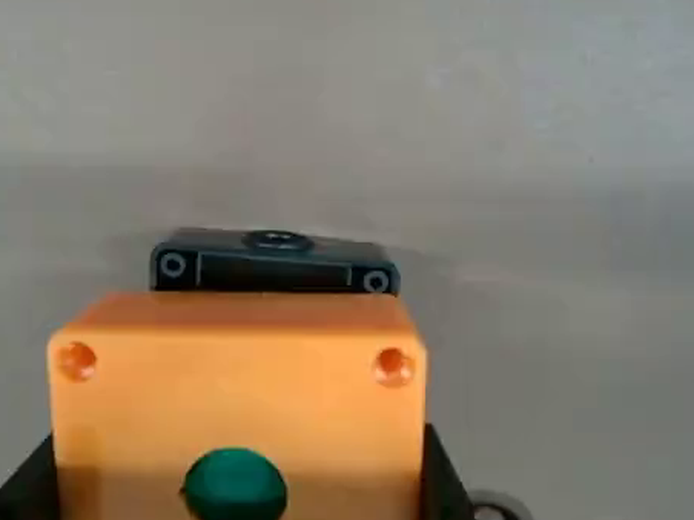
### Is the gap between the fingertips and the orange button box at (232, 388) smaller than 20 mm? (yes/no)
no

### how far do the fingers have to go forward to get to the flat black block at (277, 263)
about 15 mm

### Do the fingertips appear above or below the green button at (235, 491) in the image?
above

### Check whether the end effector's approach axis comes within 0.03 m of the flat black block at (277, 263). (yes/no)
no

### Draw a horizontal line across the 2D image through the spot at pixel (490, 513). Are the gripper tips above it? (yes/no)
yes

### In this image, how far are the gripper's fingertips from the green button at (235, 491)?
about 30 mm

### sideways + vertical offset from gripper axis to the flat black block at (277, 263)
right by 7 mm, up by 44 mm

